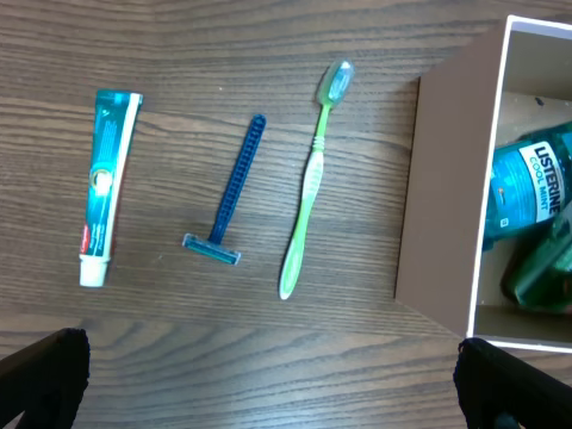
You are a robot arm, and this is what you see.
If a line-scan sensor read this frame column by column starting from the right edge, which would it capture first, the teal bottle at (559, 166) or the toothpaste tube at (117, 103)?
the teal bottle
With pixel x growing to the right, is the x of the teal bottle at (559, 166) minus the x of the toothpaste tube negative or positive?
positive
